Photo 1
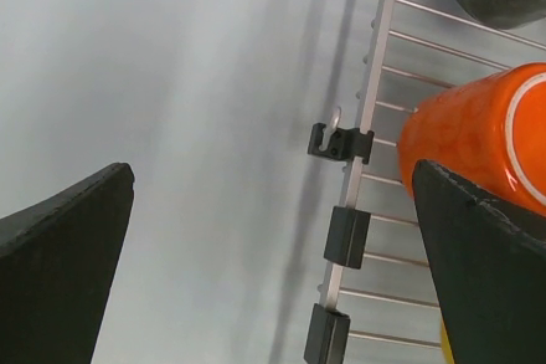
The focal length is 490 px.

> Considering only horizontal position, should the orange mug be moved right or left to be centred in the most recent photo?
left
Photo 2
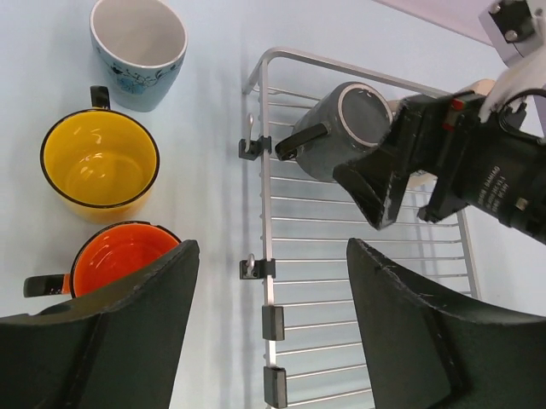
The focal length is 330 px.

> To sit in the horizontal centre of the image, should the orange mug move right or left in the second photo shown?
right
